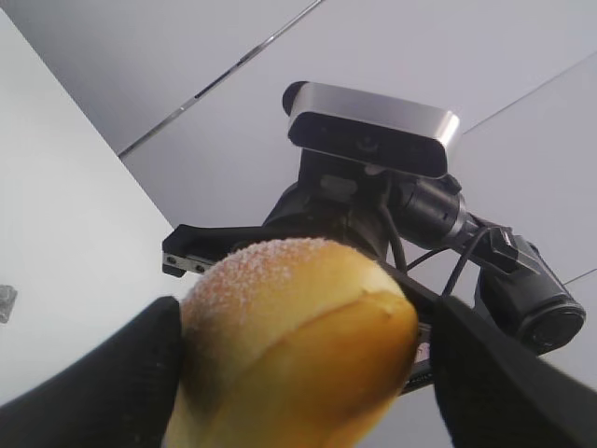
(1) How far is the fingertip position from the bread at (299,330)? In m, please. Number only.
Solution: 0.016
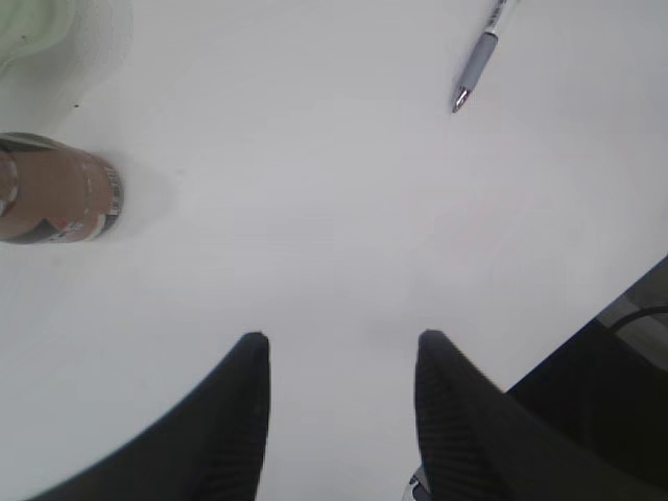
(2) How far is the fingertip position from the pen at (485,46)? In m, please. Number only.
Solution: 0.290
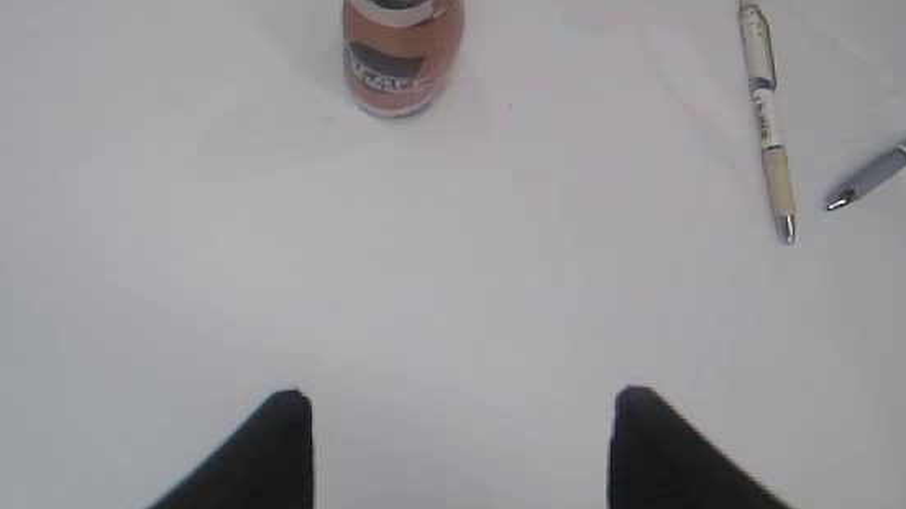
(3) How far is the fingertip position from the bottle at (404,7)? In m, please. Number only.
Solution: 0.239
